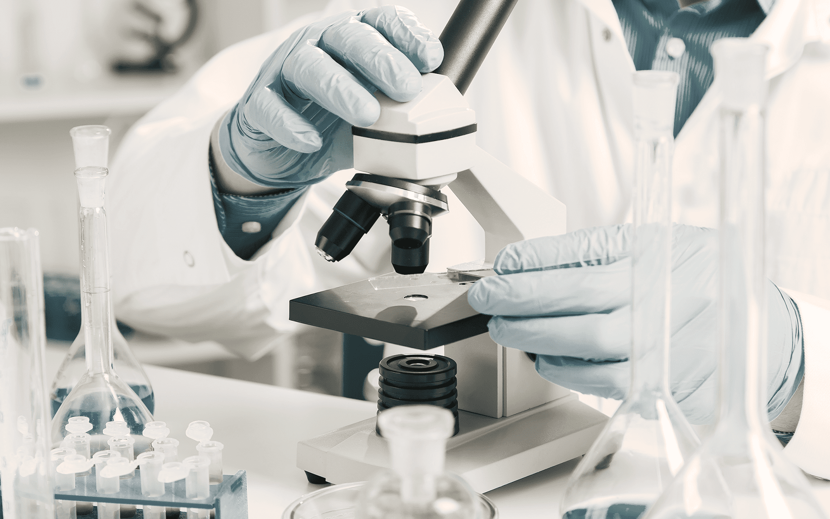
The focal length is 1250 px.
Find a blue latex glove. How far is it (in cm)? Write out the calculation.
Pixel: (598, 314)
Opposite edges: (476, 284), (802, 354)
Size in pixels = √((802 − 476)² + (354 − 284)²) = 333 px
True size ≈ 18.6 cm
Depth = focal length × true size ÷ size in pixels = 1250 × 18.6 ÷ 333 = 69.8 cm
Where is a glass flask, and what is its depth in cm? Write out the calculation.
Pixel: (75, 356)
Opposite edges: (90, 124), (150, 410)
Size in pixels = √((150 − 90)² + (410 − 124)²) = 292 px
True size ≈ 16.5 cm
Depth = focal length × true size ÷ size in pixels = 1250 × 16.5 ÷ 292 = 70.6 cm
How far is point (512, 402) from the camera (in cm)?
73.7
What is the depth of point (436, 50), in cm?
73.7
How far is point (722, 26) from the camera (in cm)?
102.9
